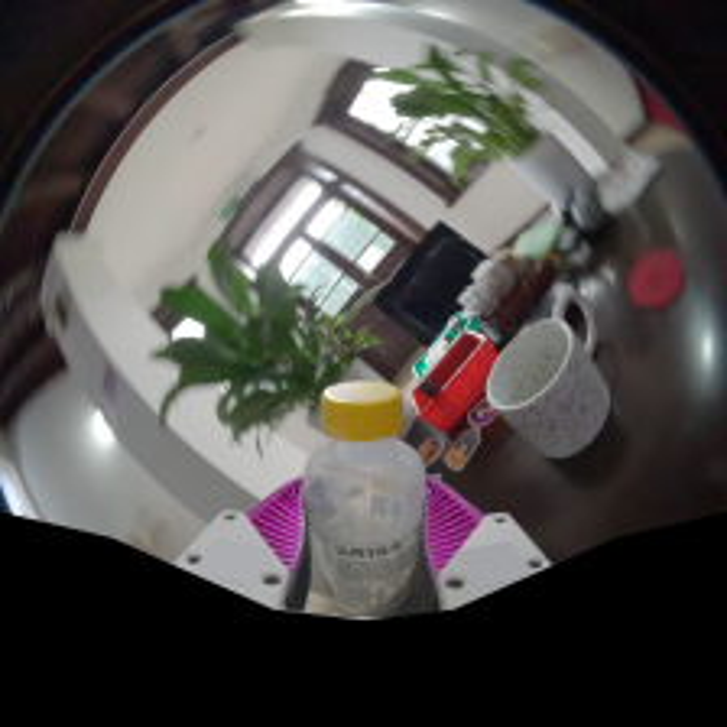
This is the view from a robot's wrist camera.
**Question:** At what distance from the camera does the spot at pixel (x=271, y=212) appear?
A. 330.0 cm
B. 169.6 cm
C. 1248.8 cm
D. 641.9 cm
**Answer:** A

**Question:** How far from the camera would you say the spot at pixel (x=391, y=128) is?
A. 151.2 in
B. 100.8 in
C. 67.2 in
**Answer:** B

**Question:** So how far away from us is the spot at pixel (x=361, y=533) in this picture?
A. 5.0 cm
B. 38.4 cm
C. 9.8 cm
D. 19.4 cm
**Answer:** C

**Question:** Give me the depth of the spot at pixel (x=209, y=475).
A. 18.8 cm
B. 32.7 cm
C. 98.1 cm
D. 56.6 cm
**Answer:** C

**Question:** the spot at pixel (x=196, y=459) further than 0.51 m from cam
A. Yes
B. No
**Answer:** A

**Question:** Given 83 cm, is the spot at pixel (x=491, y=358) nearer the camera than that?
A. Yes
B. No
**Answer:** A

